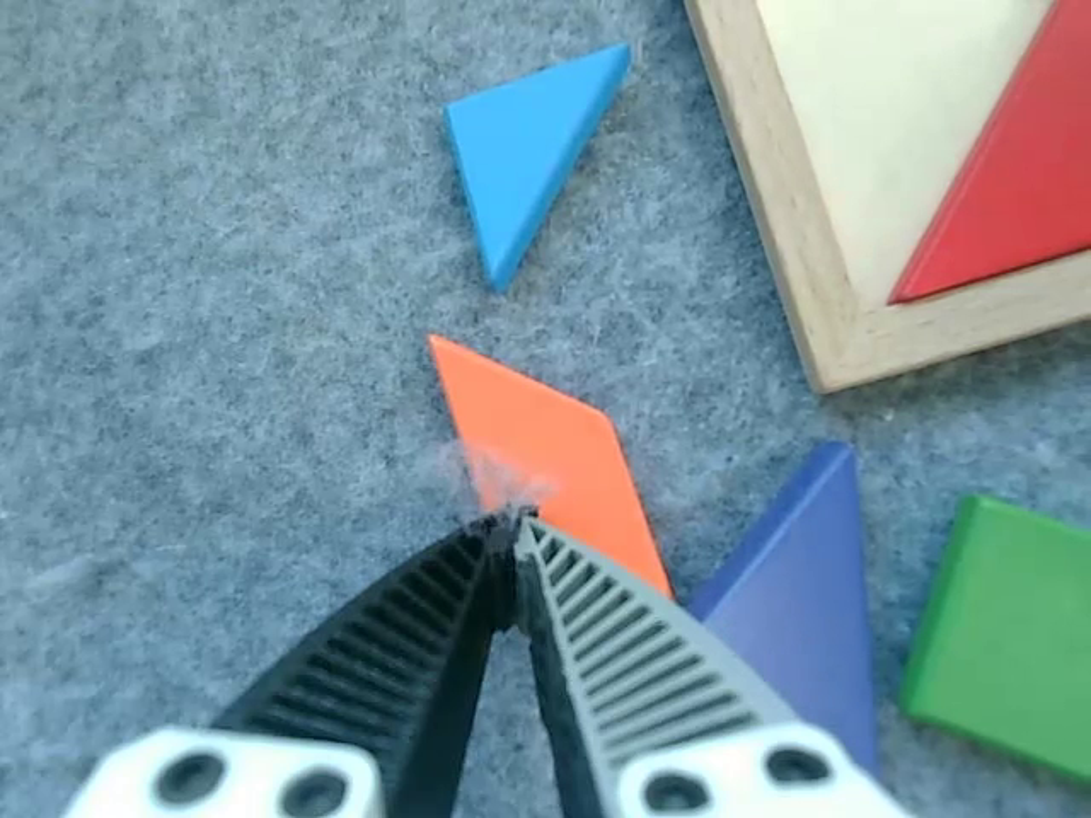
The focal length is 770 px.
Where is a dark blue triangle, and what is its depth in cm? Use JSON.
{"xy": [786, 600], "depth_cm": 11.6}
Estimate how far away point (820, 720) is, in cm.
11.5
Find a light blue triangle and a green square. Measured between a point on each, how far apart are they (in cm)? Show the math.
Light blue triangle: pixel (520, 135), depth ≈ 13.4 cm
Green square: pixel (998, 672), depth ≈ 11.3 cm
Gap in the image plane ≈ 11.1 cm
Depth gap = 13.4 − 11.3 = 2.1 cm
Total distance = √(gap in the image plane² + depth gap²) = √(11.1² + 2.1²) = 11.3 cm
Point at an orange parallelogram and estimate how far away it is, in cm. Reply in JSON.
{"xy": [520, 425], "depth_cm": 12.9}
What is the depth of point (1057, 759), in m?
0.111
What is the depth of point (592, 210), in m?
0.140
